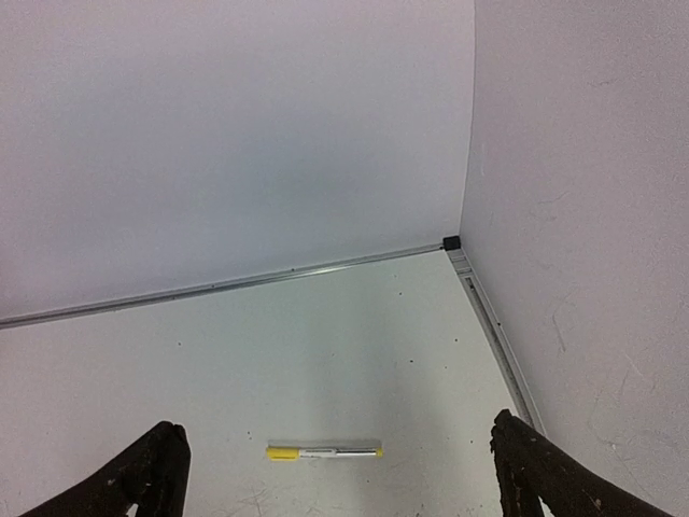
1. Need depth of the marker seen at 323,452 from the camera.
Roughly 40.9 cm from the viewpoint.
2. What's the distance from my viewpoint to the spot at pixel 526,354?
Close to 44.4 cm.
3. Let me check the distance from the spot at pixel 293,117 to the metal rail seen at 237,282.
Roughly 31.5 cm.
4. Is it the case that the metal rail seen at 237,282 lies farther from the camera than the spot at pixel 405,302?
Yes
5. From the camera, how far is the spot at pixel 293,117?
I'd estimate 47.8 cm.
6. Find the depth of the spot at pixel 237,103.
I'd say 45.2 cm.
